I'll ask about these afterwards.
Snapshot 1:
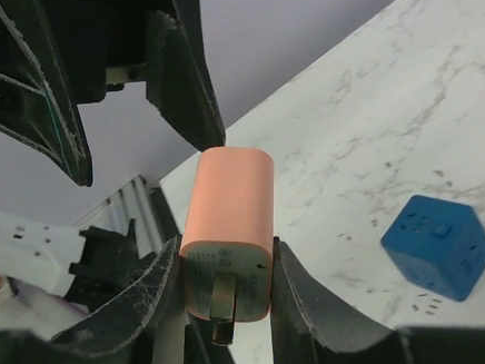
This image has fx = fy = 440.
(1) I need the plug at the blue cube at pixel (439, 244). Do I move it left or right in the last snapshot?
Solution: Right
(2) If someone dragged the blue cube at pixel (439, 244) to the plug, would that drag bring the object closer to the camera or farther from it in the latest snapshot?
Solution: Closer
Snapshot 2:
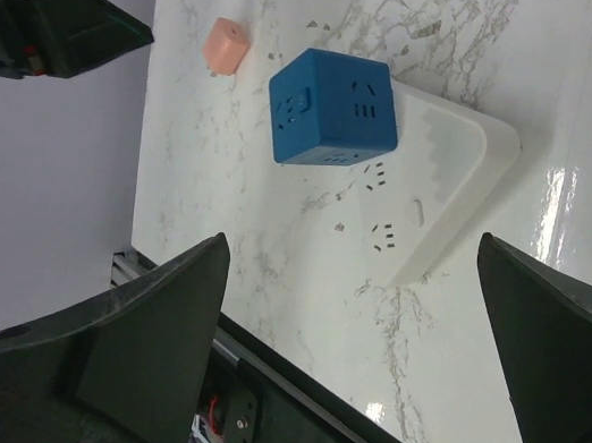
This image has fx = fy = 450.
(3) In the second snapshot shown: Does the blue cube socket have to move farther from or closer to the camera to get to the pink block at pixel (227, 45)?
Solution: Farther
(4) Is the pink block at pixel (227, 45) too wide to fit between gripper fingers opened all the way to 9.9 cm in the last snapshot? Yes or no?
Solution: No
